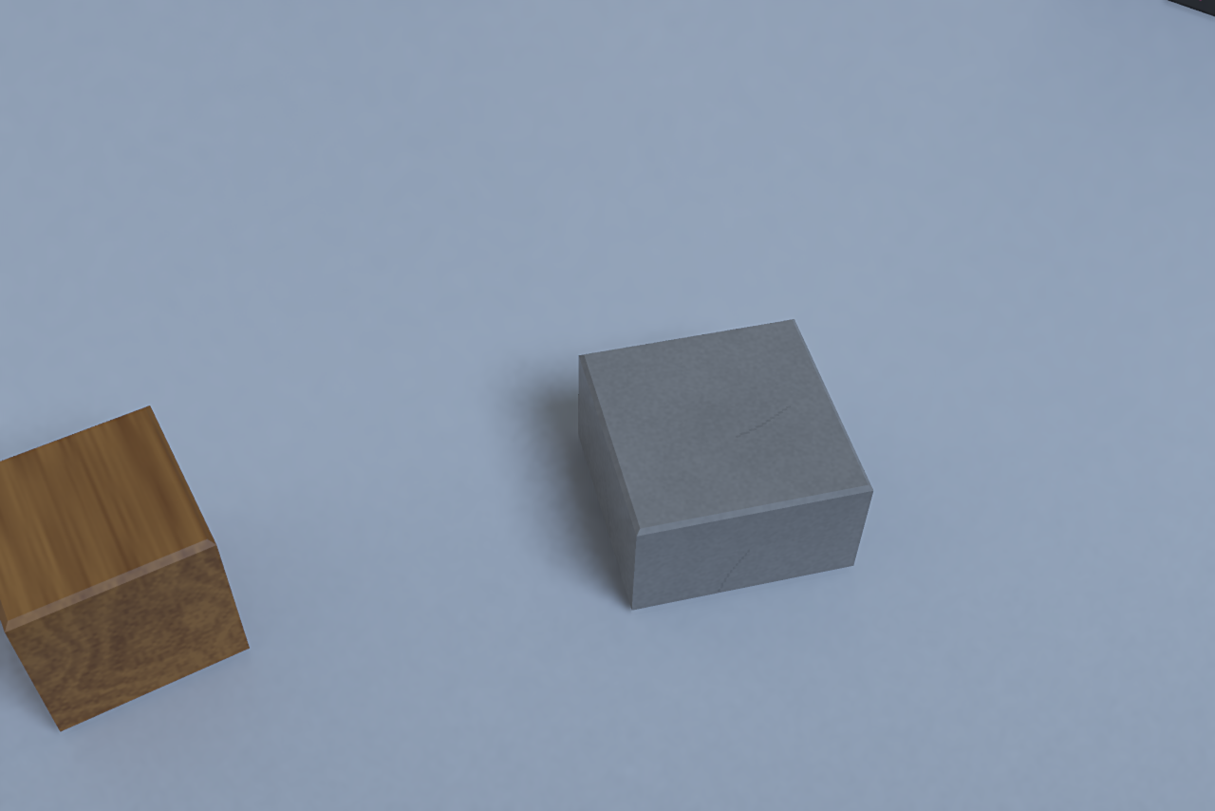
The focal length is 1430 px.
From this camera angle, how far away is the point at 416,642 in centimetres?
20.0

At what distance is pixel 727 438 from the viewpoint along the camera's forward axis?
0.201 meters

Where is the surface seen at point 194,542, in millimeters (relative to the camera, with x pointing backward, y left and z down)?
(-179, 51, 17)

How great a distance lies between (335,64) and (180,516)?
0.134m

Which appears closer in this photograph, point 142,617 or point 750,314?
point 142,617

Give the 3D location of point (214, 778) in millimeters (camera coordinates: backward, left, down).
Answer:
(-186, 51, 48)

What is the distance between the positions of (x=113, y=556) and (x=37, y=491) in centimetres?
1.5

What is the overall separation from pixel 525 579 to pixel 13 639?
0.227ft

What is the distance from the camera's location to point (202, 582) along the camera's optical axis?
7.21 inches

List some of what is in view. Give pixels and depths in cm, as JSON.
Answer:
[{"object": "block", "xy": [719, 462], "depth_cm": 19.8}]

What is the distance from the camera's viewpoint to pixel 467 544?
0.211m

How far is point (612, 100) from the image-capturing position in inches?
11.06

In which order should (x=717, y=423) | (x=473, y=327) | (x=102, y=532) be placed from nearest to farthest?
1. (x=102, y=532)
2. (x=717, y=423)
3. (x=473, y=327)

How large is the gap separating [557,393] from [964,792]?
0.287 ft

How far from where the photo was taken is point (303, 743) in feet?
0.623

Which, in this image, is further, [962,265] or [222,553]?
[962,265]

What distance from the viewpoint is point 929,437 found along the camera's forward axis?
22.7 cm

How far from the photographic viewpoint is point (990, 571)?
0.690 feet
